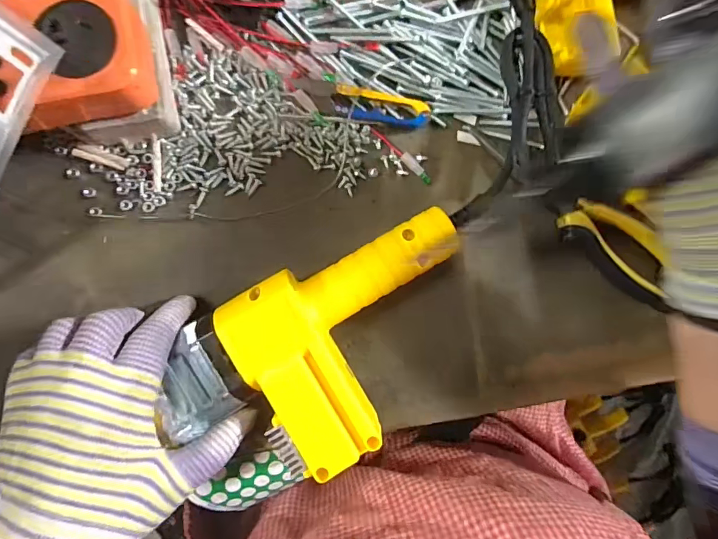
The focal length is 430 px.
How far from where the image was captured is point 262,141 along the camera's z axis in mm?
299

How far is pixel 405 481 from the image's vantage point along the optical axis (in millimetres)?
272

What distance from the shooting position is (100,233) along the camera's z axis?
0.962 ft

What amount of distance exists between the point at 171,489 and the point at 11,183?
21.9 cm

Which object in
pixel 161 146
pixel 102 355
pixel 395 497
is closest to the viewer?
pixel 102 355

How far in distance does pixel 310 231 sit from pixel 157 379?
5.27 inches

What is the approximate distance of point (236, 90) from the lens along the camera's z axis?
11.83 inches

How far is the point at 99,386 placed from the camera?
0.22m

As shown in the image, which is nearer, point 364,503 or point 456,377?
point 364,503

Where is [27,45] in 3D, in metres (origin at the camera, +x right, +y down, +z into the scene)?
(-0.153, -0.104, 0.203)

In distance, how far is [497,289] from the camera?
31.1 centimetres

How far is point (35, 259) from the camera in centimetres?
29.3

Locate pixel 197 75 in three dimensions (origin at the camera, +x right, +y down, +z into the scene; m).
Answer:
(-0.110, -0.133, 0.297)

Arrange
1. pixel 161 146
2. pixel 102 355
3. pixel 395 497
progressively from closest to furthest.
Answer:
pixel 102 355
pixel 395 497
pixel 161 146

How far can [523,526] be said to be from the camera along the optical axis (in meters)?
0.22

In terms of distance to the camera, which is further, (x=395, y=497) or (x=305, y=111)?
(x=305, y=111)

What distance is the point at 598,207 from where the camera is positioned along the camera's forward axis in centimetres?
29.7

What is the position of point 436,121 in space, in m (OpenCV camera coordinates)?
(0.057, -0.108, 0.314)

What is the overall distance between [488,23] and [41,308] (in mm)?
368

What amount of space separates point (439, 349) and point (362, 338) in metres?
0.06

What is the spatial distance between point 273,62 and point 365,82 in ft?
0.21

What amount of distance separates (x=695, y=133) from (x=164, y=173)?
0.29 m
